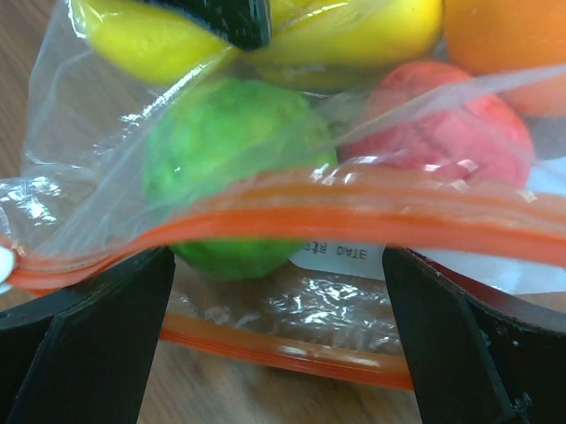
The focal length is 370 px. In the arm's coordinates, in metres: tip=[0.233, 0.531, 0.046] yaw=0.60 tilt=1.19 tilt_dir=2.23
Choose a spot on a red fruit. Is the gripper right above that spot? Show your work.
Red fruit: at (476, 139)
Going straight down, the gripper lands at: (277, 250)
Gap right in the picture ≈ 0.072 m
Gap up in the picture ≈ 0.032 m
Picture right, in the arm's axes = (cos(yaw), sin(yaw)) = (cos(0.60), sin(0.60)) = (0.825, 0.565)
Picture up, in the arm's axes = (-sin(yaw), cos(yaw)) = (-0.565, 0.825)
Move = gap right * picture right + gap up * picture up = 0.072 * (0.825, 0.565) + 0.032 * (-0.565, 0.825) = (0.041, 0.067) m
New position = tip + move = (0.233, 0.531) + (0.041, 0.067) = (0.274, 0.598) m
Distance to move = sqrt(0.041^2 + 0.067^2) = 0.079 m
Lined up (within 0.02 m)? 0.079 >= 0.02, so no
